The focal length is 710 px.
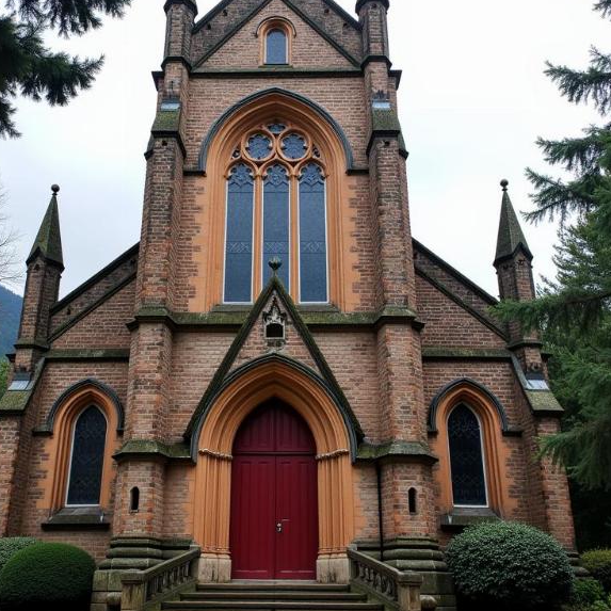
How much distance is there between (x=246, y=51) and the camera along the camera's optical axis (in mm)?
19355

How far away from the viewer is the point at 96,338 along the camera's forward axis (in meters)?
17.2

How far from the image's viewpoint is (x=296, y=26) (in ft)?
64.8

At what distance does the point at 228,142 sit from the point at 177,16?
3.88m

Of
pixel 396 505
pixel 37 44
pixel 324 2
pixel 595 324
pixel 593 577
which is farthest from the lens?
pixel 324 2

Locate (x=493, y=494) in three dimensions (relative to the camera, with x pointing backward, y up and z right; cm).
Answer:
(-1642, -423, 421)

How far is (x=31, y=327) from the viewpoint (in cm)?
1695

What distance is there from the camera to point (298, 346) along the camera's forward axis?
15.7 m

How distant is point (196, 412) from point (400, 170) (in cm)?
759

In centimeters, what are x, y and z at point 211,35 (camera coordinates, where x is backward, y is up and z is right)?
(-1974, 774, -269)

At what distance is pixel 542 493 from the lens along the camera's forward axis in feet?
51.4

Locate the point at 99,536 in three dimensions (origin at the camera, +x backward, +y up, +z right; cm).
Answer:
(-1543, -498, -445)

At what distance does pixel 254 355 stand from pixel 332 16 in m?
10.7

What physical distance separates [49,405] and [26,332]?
1.93 m

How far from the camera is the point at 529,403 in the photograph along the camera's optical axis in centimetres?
1606

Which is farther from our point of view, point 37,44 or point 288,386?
point 288,386

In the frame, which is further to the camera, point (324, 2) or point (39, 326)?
point (324, 2)

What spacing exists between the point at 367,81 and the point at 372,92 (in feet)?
1.84

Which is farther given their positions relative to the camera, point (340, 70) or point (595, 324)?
point (340, 70)

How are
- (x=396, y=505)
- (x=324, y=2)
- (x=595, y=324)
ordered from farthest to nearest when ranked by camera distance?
(x=324, y=2) > (x=396, y=505) > (x=595, y=324)

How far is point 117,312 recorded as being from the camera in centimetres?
1753

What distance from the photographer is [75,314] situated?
1780cm

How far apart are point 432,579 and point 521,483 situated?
12.3ft
